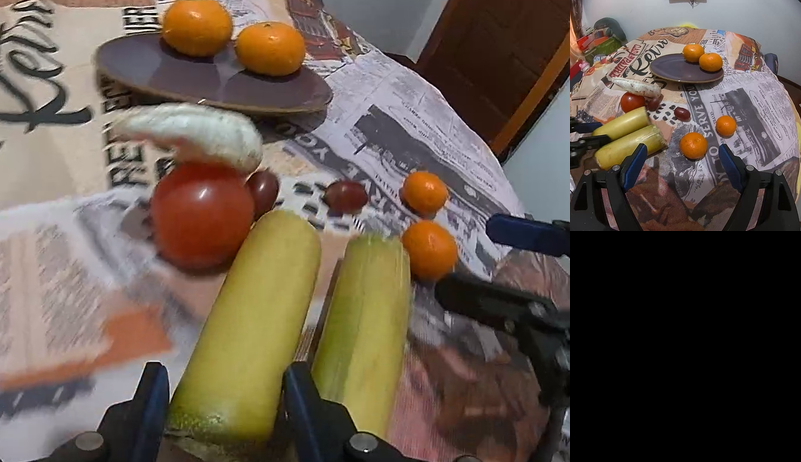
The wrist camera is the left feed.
Could you figure out which of the purple plate at (168,69) and the yellow-green corn cob at (252,331) is farther away?

The purple plate

camera to point (150,155) distance pls
Answer in millimetres.

205 mm

I'm trying to figure out if the pale white cob at (193,134) or point (459,88) is closer to the camera. Which?

The pale white cob at (193,134)

